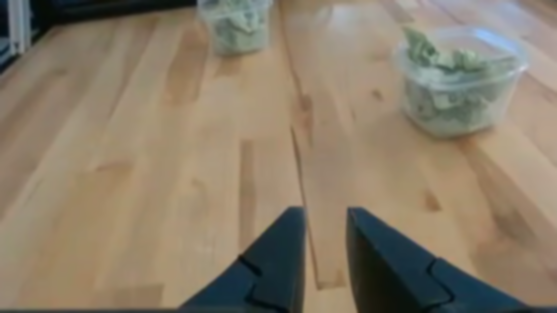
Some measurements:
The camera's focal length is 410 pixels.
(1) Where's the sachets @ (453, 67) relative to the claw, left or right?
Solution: right
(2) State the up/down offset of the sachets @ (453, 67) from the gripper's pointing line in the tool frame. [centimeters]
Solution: 1.3 up
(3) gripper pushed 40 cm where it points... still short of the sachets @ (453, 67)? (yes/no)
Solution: no
